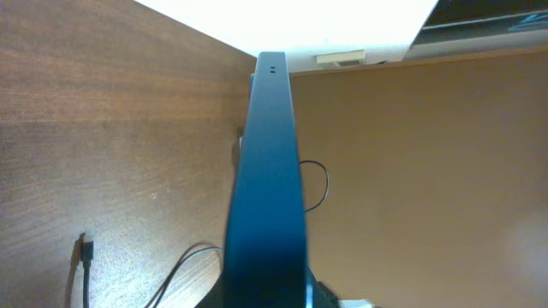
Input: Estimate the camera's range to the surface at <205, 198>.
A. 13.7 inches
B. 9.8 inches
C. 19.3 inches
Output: C. 19.3 inches
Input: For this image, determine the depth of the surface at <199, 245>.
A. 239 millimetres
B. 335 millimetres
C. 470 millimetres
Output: C. 470 millimetres
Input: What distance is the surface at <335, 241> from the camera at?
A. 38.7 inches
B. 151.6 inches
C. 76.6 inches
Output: A. 38.7 inches
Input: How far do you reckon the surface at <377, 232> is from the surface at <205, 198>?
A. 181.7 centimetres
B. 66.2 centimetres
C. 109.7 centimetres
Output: B. 66.2 centimetres
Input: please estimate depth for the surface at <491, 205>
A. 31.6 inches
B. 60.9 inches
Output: A. 31.6 inches
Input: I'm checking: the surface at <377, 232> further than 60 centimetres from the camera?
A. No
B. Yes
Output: B. Yes
